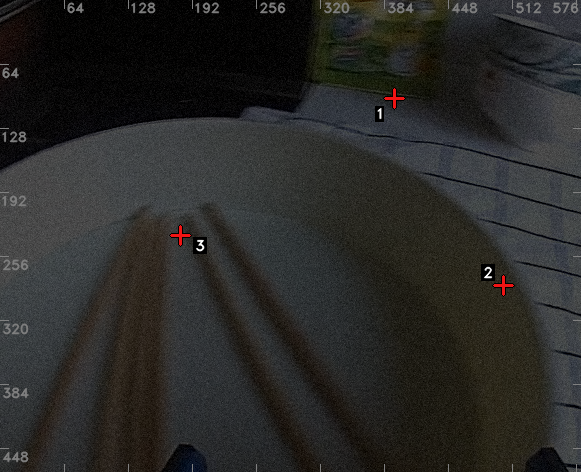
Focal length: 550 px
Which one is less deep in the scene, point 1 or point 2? Point 2
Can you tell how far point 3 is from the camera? About 31.6cm
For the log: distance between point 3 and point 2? About 18.1cm
